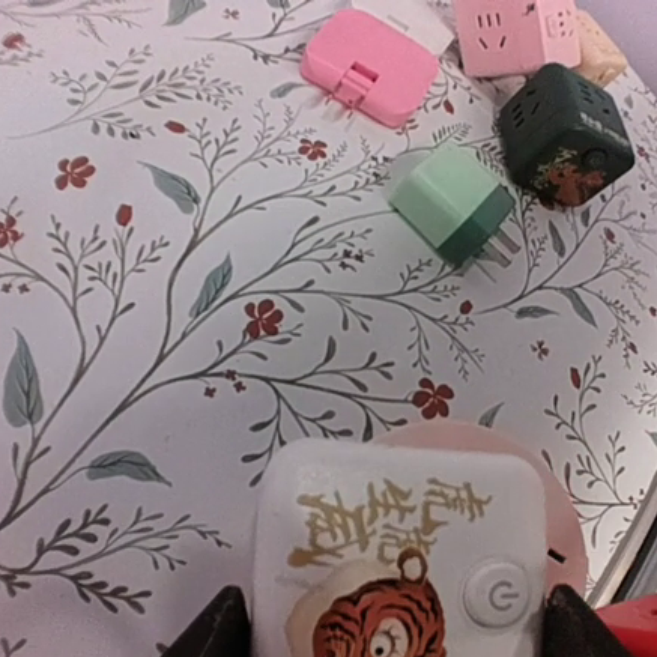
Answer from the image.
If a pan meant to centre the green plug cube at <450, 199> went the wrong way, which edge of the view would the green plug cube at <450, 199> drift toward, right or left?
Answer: right
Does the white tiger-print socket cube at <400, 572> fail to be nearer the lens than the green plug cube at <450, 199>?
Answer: no
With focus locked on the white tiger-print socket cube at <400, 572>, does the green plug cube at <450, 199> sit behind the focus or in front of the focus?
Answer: behind the focus
